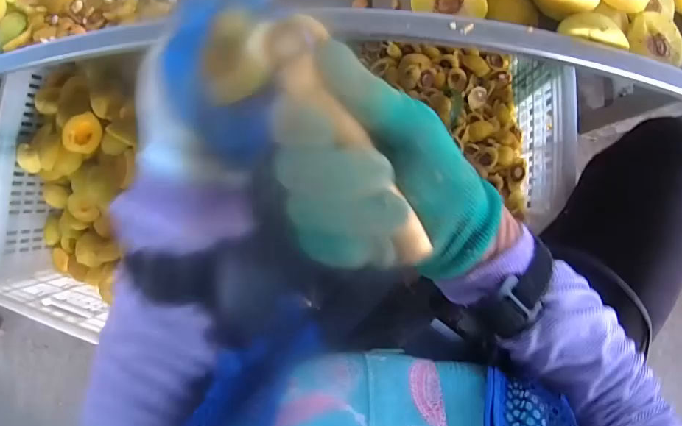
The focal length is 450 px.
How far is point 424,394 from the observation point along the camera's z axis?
0.773 feet

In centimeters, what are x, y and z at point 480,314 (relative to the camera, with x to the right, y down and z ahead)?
(8.5, 5.8, 25.8)

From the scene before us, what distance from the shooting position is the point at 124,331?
0.842 ft

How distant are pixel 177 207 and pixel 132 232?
0.031 meters

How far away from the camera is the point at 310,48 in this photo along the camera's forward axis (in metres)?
0.207

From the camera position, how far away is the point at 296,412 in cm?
22.1

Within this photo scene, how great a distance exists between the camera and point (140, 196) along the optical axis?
24.5cm

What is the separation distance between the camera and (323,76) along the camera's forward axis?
20.3cm

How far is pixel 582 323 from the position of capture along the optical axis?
242 mm

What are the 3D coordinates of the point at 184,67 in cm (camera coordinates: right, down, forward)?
(-9.1, -9.0, 25.1)

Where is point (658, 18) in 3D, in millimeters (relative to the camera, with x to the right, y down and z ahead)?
(298, -192, 316)

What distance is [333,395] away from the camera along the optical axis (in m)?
0.233

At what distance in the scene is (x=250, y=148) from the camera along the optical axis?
0.261 metres
